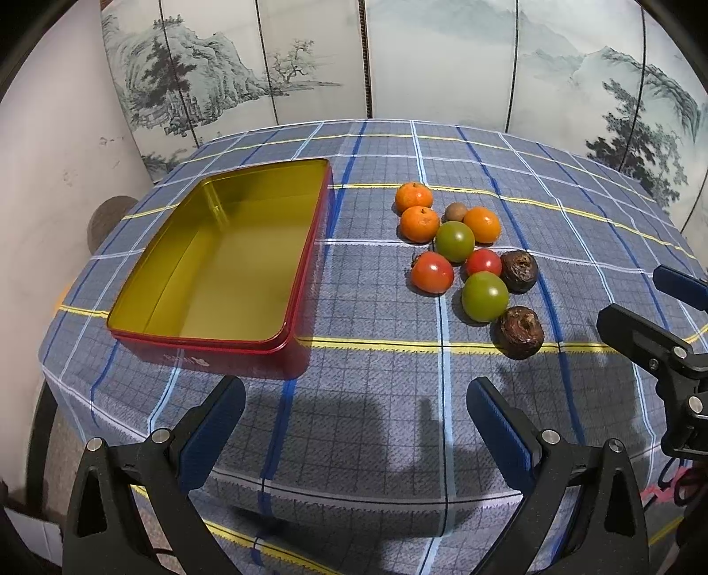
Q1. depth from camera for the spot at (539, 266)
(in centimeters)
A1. 22

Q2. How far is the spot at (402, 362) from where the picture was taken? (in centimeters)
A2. 18

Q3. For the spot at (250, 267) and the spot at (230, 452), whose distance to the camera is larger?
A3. spot at (250, 267)

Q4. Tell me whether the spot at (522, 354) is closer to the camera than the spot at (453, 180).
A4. yes

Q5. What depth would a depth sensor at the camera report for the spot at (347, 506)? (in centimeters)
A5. 12

